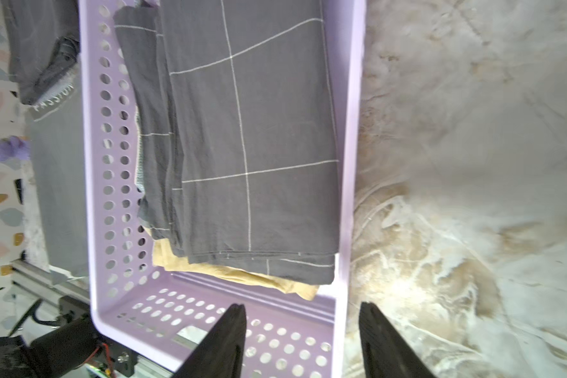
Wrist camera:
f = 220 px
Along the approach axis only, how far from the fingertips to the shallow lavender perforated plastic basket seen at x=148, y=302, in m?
0.10 m
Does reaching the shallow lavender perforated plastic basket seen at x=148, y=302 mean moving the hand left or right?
Left
